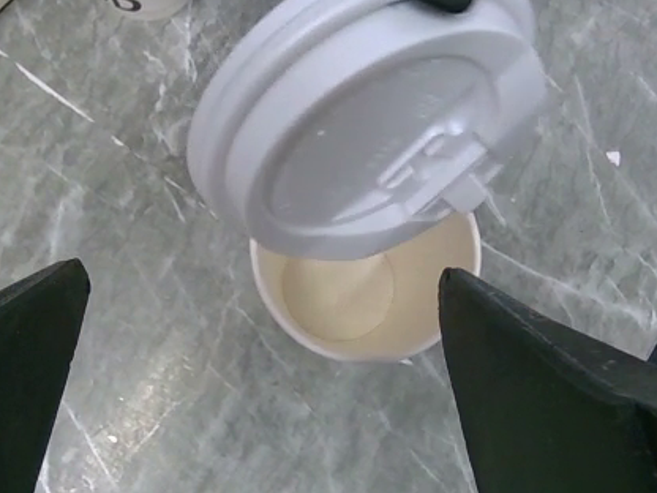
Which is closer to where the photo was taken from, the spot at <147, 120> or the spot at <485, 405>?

The spot at <485, 405> is in front.

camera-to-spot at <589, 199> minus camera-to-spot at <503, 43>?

9.5 in.

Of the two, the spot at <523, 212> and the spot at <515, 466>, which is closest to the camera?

I'd say the spot at <515, 466>.

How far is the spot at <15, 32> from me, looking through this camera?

14.1 in, roughly.

